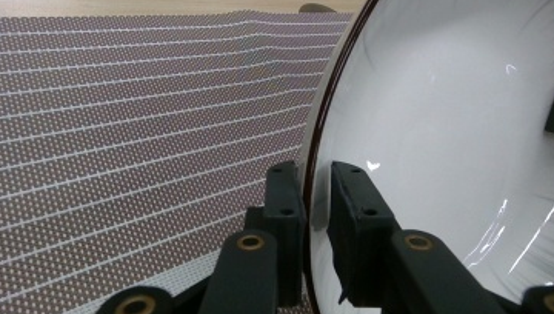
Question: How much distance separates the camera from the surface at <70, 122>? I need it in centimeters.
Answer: That's 16 centimeters.

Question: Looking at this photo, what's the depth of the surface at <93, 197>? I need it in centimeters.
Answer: 14 centimeters.

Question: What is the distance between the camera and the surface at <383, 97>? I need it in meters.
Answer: It's 0.12 meters away.

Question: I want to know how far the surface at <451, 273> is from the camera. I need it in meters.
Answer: Looks like 0.06 meters.

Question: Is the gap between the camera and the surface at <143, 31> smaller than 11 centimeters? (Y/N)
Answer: N

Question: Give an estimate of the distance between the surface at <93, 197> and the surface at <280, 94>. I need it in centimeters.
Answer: roughly 12 centimeters

